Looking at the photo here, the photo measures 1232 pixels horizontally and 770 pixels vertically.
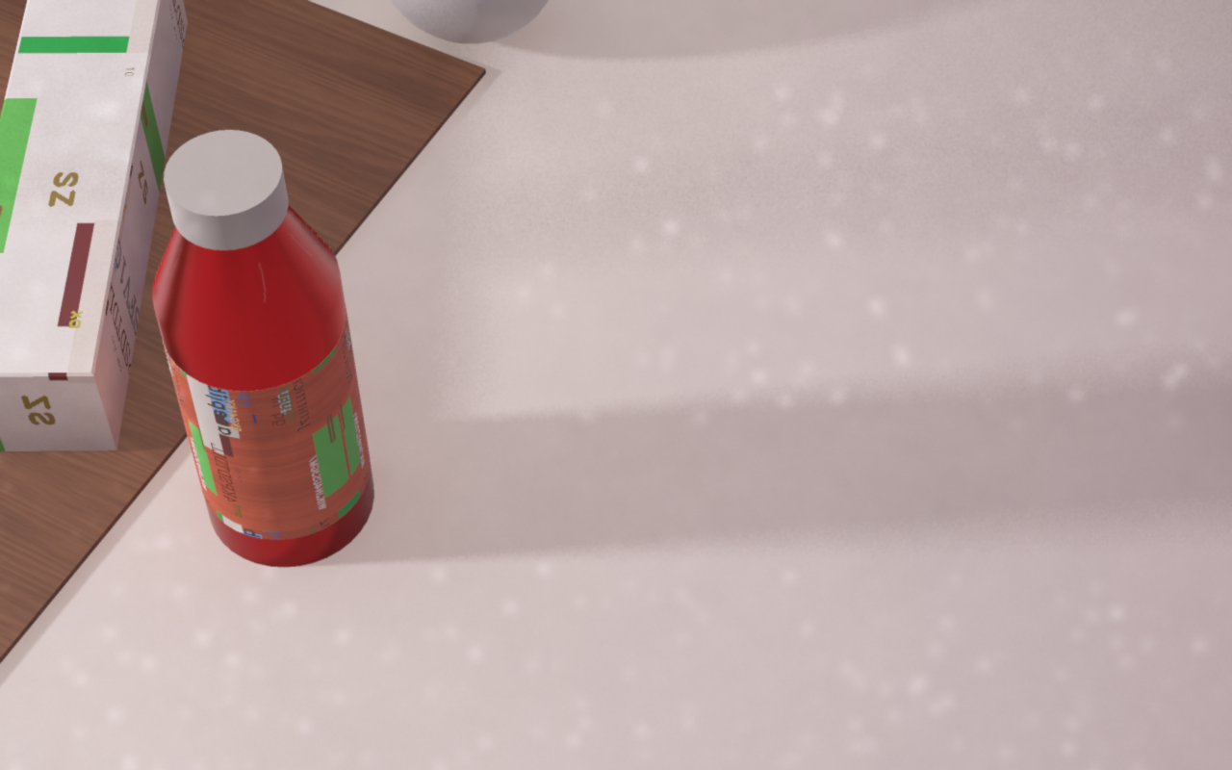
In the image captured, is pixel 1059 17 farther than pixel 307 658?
Yes

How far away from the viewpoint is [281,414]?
0.608m

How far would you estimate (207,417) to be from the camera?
0.612 metres

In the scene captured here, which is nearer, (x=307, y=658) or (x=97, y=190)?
(x=307, y=658)

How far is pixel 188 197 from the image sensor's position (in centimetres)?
56.2

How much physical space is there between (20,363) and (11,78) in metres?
0.122

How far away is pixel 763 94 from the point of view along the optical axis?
0.787 meters

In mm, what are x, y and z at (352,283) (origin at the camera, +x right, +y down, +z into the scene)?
(-87, -33, 734)

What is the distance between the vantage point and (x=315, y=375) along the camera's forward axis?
1.984ft

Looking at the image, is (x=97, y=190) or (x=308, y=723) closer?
(x=308, y=723)

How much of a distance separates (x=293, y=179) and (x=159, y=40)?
0.065 metres

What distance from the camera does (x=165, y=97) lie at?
0.766 meters

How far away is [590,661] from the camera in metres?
0.645

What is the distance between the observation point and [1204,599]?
0.657 metres

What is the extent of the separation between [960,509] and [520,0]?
23.6 centimetres

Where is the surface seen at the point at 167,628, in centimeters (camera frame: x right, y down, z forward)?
(-13.1, 7.2, 65.3)

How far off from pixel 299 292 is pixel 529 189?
18.7 cm
